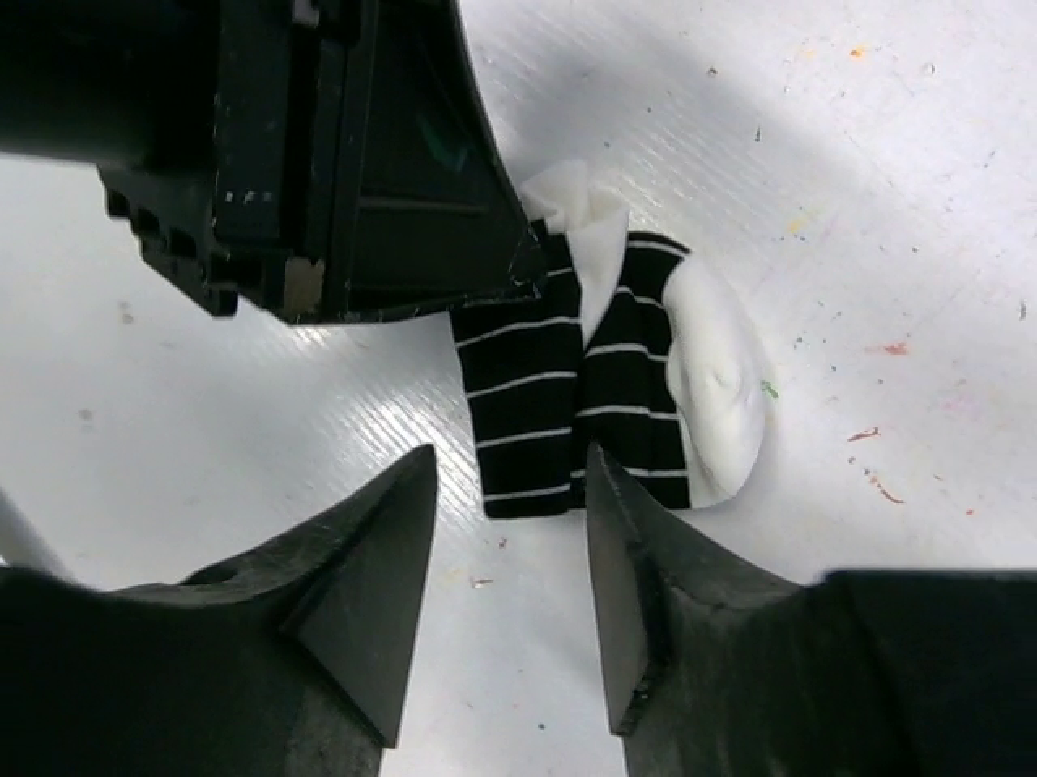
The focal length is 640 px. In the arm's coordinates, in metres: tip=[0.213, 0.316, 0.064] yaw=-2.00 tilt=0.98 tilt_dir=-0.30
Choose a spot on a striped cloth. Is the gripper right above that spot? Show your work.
Striped cloth: at (548, 395)
Spot straight below the gripper: (540, 460)
Gap right in the picture ~ 0.002 m
Gap up in the picture ~ 0.019 m
Picture right, in the arm's axes = (cos(yaw), sin(yaw)) = (cos(-2.00), sin(-2.00)) = (-0.416, -0.909)
Picture up, in the arm's axes = (-sin(yaw), cos(yaw)) = (0.909, -0.416)
Move = gap right * picture right + gap up * picture up = 0.002 * (-0.416, -0.909) + 0.019 * (0.909, -0.416) = (0.016, -0.010) m
Target = tip + move = (0.213, 0.316) + (0.016, -0.010) = (0.229, 0.306) m
Length of the move = sqrt(0.016**2 + (-0.010)**2) = 0.019 m
Lined up (within 0.02 m)? 0.019 < 0.02, so yes
